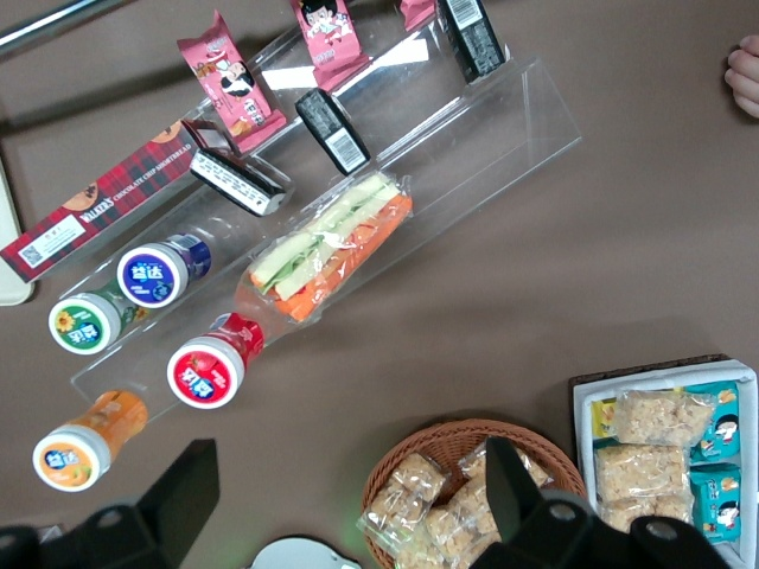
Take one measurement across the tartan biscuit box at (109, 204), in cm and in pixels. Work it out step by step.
Real size ≈ 24.7 cm
Edges: (17, 272), (216, 127)
Size in the image = √((216 - 17)² + (272 - 127)²) = 246 px
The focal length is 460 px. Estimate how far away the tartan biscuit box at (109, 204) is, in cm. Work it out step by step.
Depth = focal length · real size / size in the image = 460 · 24.7 / 246 = 46.2 cm
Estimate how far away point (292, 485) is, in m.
0.651
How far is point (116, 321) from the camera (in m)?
0.417
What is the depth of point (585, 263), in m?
0.552
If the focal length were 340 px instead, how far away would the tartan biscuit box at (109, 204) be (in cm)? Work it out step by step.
Depth = focal length · real size / size in the image = 340 · 24.7 / 246 = 34.1 cm
